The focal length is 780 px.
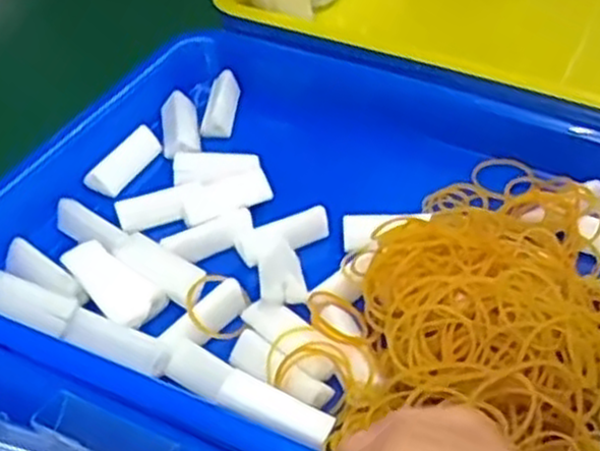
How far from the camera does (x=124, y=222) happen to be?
39.9 cm

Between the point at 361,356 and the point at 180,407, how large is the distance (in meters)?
0.077

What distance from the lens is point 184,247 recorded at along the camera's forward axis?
1.286ft

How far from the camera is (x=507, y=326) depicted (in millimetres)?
299

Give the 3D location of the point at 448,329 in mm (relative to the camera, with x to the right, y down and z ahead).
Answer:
(60, 42, 306)

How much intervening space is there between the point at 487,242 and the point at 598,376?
0.074 meters

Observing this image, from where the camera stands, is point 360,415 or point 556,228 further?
point 556,228

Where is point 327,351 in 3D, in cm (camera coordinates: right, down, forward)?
(1.2, 5.3, 32.1)

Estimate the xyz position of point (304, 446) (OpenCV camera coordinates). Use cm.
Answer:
(0.2, 8.2, 28.5)

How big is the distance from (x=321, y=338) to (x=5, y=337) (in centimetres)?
13.2

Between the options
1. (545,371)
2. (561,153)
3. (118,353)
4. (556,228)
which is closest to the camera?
(545,371)

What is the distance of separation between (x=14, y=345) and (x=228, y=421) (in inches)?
3.94

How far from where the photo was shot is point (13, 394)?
0.317 metres

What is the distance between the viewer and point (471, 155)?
437mm

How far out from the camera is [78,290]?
35.4 centimetres

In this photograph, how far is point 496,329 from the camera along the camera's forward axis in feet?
0.989

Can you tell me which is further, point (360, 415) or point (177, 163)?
point (177, 163)

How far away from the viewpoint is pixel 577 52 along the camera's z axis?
0.686 m

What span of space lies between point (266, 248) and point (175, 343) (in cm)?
6.7

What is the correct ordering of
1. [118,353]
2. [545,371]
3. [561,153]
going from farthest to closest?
[561,153] → [118,353] → [545,371]

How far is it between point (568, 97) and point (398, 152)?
10.2 cm

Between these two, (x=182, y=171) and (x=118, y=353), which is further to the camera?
(x=182, y=171)

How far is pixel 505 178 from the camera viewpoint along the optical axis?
1.381ft
